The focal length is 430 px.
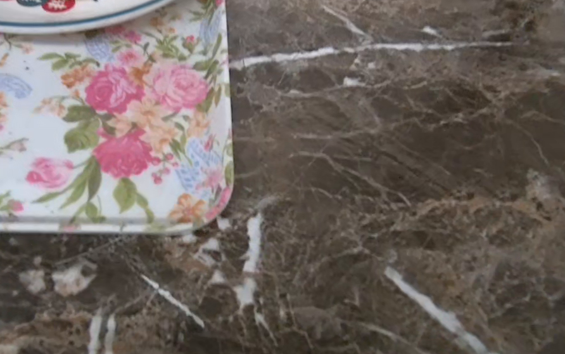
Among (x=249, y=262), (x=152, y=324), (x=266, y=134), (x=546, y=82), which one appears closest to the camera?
(x=152, y=324)

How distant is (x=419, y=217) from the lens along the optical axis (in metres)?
0.200

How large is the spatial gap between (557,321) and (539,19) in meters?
0.192

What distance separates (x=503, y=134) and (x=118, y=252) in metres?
0.194

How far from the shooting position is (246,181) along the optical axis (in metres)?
0.192

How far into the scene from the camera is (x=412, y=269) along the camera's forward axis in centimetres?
18.5

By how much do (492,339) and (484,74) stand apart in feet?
0.471

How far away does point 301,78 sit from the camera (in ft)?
0.777

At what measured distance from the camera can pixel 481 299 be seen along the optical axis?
184 millimetres

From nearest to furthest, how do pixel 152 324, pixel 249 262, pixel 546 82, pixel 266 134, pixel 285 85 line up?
pixel 152 324 < pixel 249 262 < pixel 266 134 < pixel 285 85 < pixel 546 82

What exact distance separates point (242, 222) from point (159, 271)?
1.57 inches

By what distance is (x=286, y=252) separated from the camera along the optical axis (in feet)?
0.580

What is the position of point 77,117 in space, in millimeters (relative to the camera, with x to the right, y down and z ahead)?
(-98, -27, 189)

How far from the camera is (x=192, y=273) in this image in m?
0.163

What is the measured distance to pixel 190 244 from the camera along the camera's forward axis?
0.169 m

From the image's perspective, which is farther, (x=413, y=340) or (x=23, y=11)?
(x=23, y=11)

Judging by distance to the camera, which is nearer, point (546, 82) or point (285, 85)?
point (285, 85)

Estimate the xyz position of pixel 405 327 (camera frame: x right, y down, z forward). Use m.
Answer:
(0.043, 0.052, 0.170)

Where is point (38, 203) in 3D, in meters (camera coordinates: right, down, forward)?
(-0.101, 0.010, 0.161)

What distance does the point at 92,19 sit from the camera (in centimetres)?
19.0

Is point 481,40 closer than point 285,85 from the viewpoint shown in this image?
No

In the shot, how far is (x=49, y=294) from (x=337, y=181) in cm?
13.0

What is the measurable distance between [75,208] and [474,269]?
0.535ft
